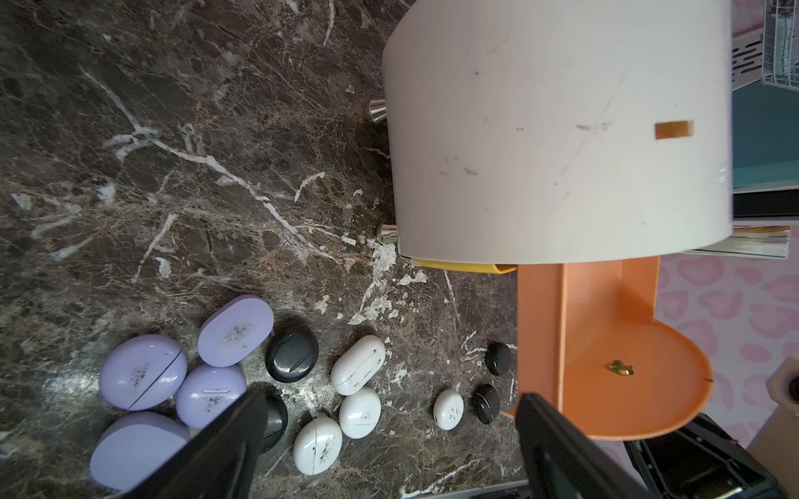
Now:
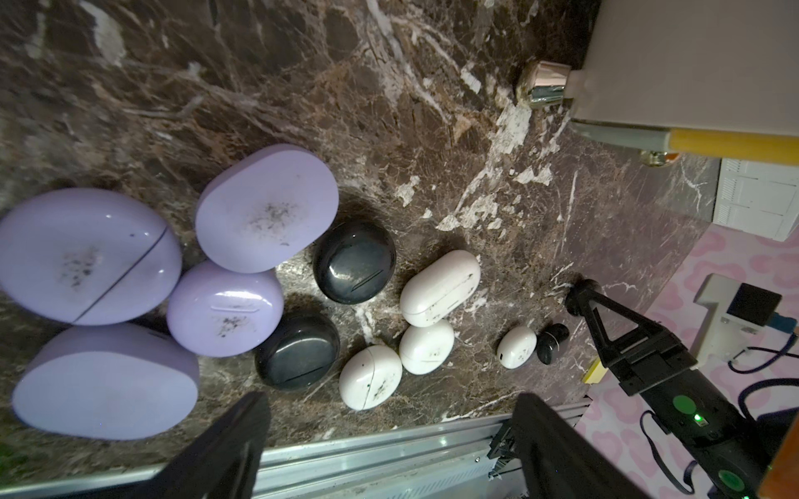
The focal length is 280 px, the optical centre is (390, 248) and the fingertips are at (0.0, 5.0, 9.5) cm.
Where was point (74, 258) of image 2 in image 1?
[138, 369]
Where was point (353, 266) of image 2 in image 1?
[289, 355]
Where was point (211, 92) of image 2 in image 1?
[207, 278]
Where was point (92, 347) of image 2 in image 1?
[136, 422]
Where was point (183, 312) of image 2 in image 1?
[186, 397]
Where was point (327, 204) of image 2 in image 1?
[267, 320]
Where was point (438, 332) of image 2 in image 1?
[364, 398]
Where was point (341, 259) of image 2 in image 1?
[280, 352]
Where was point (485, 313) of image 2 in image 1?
[410, 382]
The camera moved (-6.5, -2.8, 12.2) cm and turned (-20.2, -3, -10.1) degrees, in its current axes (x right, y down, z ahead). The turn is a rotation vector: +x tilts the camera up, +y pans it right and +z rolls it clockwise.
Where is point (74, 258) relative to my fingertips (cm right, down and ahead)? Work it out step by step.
Match in image 1: (138, 369)
Lens distortion: small
Corrected for the turn = (138, 369) rotated by (20.2, 3, 10.1) degrees = (169, 222)
Disparity in x = 169 - 74 = 95 px
Pixels from centre = 169 - 390 = -221 px
Depth = (focal length * move right - pixels from centre * move ahead) / disparity = (280 * (-6.5) - (-221) * 12.2) / 95 = (-1820 - (-2696.2)) / 95 = 876.2 / 95 = 9.2 cm
Right of the camera = (x - centre x) * depth / focal length = (74 - 390) * 9.2 / 280 = -10.4 cm
Down from the camera = (y - centre y) * depth / focal length = (258 - 248) * 9.2 / 280 = 0.3 cm
Offset = (right, down, depth) - fingertips = (-10.4, 0.3, 9.2) - (0.0, 5.0, 9.5) = (-10.4, -4.7, -0.3) cm
Between the fingers? no
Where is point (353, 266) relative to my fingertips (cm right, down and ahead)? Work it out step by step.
Match in image 1: (289, 355)
Lens distortion: small
Corrected for the turn = (289, 355) rotated by (20.2, 3, 10.1) degrees = (303, 235)
Disparity in x = 303 - 353 = -50 px
Pixels from centre = 303 - 390 = -87 px
Depth = (focal length * move right - pixels from centre * move ahead) / disparity = (280 * (-6.5) - (-87) * 12.2) / (-50) = (-1820 - (-1061.4)) / (-50) = -758.6 / (-50) = 15.2 cm
Right of the camera = (x - centre x) * depth / focal length = (353 - 390) * 15.2 / 280 = -2.0 cm
Down from the camera = (y - centre y) * depth / focal length = (266 - 248) * 15.2 / 280 = 1.0 cm
Offset = (right, down, depth) - fingertips = (-2.0, 1.0, 15.2) - (0.0, 5.0, 9.5) = (-2.0, -4.0, 5.7) cm
Between the fingers? no
